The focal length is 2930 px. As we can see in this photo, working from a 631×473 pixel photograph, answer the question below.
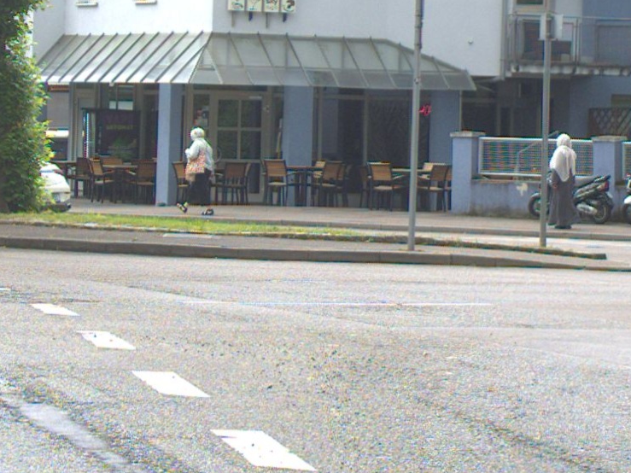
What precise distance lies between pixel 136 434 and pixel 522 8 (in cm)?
4547

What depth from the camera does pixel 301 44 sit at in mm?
56968

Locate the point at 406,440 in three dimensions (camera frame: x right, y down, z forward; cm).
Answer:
(43, 95, 1383)

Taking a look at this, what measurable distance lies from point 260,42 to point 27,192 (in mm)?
18200

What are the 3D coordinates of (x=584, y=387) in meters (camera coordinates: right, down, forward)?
(1.57, 0.87, 17.28)

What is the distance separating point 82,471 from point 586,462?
2514mm

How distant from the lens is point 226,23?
56.8 metres

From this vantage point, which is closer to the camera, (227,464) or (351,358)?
(227,464)

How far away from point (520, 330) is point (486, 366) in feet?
12.3

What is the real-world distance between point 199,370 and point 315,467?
4.70m

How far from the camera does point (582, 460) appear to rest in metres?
13.4

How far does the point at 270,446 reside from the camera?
43.8ft

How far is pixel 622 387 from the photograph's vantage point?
17.4 m

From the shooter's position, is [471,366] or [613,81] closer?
[471,366]

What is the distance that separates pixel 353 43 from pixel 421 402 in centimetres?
4187

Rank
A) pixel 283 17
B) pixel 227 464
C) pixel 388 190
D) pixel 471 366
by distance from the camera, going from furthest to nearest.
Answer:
pixel 388 190
pixel 283 17
pixel 471 366
pixel 227 464

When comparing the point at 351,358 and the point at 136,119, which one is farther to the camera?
the point at 136,119

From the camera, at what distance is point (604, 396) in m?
16.6

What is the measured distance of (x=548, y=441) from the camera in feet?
46.0

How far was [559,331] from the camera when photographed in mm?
22238

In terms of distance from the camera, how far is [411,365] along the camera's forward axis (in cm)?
1802

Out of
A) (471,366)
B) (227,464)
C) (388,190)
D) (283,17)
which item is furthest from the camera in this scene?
(388,190)

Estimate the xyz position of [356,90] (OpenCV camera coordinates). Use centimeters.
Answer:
(84, -296, 5996)
